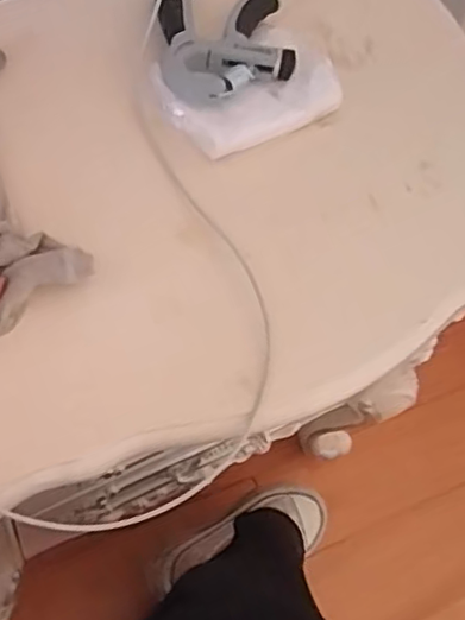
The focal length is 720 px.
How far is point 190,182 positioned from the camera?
0.50 m

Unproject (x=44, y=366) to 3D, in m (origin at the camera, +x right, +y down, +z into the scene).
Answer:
(-0.114, 0.034, 0.422)

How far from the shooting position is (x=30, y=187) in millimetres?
466

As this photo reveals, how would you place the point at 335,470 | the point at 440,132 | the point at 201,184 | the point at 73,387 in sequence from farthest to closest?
the point at 335,470 → the point at 440,132 → the point at 201,184 → the point at 73,387

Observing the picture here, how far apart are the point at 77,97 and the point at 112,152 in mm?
52

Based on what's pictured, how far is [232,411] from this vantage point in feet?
1.41

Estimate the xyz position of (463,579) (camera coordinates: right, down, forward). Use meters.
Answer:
(0.309, 0.371, 1.076)

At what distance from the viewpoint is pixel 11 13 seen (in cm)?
54.9

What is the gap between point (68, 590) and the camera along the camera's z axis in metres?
0.92

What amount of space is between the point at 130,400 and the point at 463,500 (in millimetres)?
847

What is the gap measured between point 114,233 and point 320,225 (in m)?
0.14

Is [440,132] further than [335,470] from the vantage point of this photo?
No

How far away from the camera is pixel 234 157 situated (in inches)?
20.31

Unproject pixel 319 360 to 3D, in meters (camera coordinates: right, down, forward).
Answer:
(0.050, 0.030, 0.456)

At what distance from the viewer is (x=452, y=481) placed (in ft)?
3.76

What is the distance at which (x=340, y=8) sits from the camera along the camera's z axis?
1.999 ft

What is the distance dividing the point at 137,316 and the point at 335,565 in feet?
2.34

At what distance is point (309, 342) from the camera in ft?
1.52

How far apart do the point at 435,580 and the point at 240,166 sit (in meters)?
0.77

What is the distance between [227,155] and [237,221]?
5.2 cm

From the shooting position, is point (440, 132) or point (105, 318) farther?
point (440, 132)

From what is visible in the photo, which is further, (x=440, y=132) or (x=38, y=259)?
(x=440, y=132)

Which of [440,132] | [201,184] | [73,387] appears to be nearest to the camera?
[73,387]
